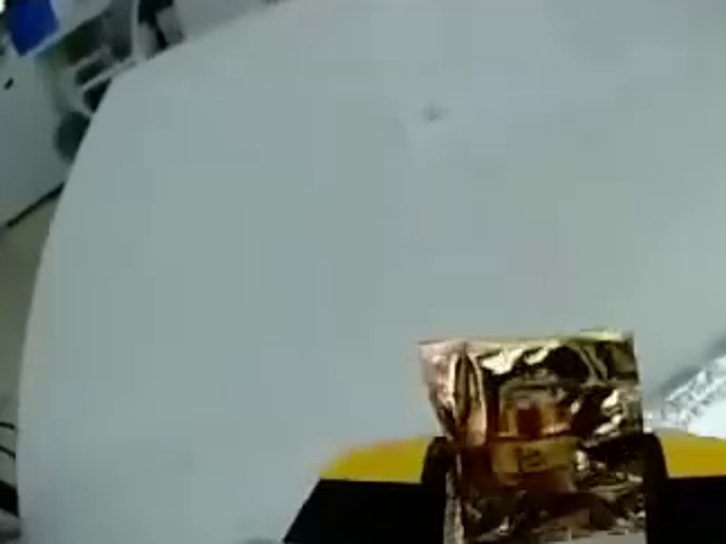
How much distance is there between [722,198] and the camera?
287 mm

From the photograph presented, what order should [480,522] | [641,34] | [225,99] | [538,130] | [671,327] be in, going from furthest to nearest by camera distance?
[225,99]
[641,34]
[538,130]
[671,327]
[480,522]

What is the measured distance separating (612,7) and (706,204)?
0.426m

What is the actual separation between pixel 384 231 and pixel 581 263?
0.482 ft

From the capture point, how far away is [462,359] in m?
0.134

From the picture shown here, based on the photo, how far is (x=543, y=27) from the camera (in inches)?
20.55

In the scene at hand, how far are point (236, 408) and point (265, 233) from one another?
151 mm

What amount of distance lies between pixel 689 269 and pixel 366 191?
259mm

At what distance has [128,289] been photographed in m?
0.403

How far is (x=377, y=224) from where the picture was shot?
366 millimetres

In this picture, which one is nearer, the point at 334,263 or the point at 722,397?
the point at 722,397

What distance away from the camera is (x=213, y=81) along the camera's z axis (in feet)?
2.096

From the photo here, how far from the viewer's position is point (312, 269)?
1.164 feet

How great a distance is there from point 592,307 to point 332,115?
337 millimetres

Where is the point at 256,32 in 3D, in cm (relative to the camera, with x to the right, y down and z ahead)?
(-21.4, -39.7, 74.2)

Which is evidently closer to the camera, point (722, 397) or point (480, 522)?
point (480, 522)

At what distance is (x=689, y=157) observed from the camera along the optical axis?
32.3cm

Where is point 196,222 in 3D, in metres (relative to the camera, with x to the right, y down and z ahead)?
(-0.163, -0.042, 0.432)

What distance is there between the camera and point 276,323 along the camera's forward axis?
1.092 ft

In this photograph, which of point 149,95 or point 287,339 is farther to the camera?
point 149,95

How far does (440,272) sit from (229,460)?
19.1 cm

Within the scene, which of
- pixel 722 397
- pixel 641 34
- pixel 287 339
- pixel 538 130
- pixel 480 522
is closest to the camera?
pixel 480 522

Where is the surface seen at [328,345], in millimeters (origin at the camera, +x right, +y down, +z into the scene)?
(-24, 48, 310)
